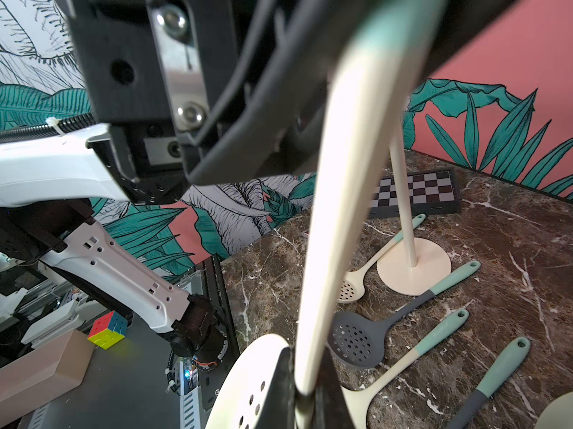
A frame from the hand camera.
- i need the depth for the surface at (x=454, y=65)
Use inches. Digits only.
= 22.2
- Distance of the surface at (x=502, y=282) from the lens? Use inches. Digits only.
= 15.3
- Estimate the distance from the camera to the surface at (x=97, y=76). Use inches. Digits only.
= 3.2
